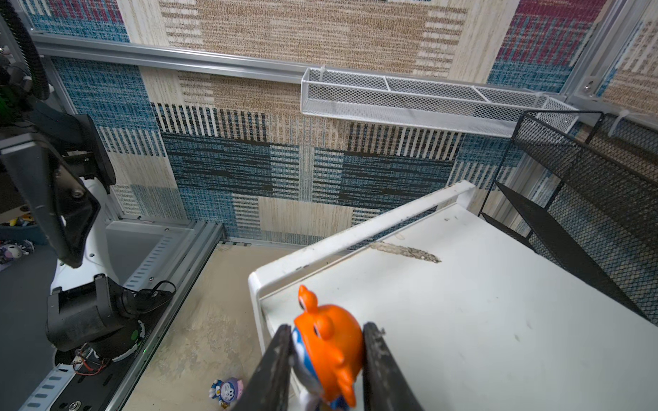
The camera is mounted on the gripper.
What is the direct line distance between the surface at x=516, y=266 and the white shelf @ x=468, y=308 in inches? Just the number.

2.4

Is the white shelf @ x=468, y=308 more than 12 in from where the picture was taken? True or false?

False

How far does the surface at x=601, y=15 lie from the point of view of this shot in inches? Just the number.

15.4

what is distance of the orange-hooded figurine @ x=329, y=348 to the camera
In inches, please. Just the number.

3.0

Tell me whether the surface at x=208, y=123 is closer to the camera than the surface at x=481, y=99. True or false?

False

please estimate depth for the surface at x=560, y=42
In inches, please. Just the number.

16.3

